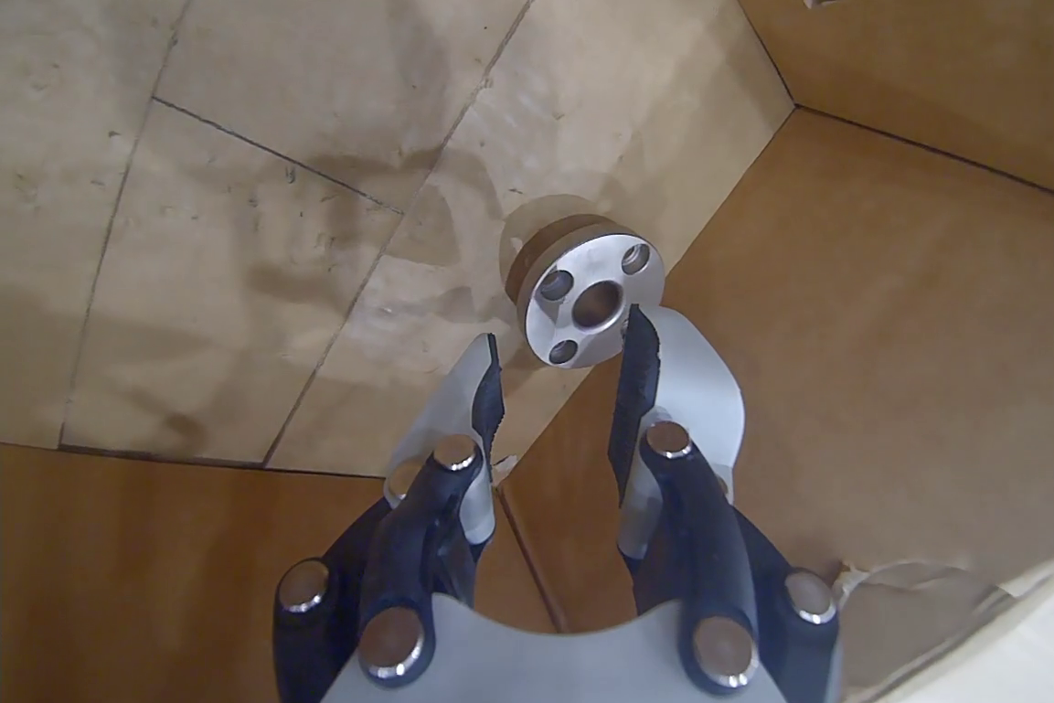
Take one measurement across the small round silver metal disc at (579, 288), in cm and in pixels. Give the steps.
Physical size ≈ 5.2 cm
Endpoints: (531, 349), (628, 229)
Size in the image = √((628 − 531)² + (349 − 229)²) = 154 px
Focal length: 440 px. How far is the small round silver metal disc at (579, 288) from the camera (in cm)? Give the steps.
Depth = focal length × physical size / size in the image = 440 × 5.2 / 154 = 14.9 cm
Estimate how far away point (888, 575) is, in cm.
11.8
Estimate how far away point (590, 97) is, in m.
0.133
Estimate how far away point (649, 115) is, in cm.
14.5
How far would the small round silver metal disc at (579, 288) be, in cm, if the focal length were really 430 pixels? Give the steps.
Depth = focal length × physical size / size in the image = 430 × 5.2 / 154 = 14.5 cm
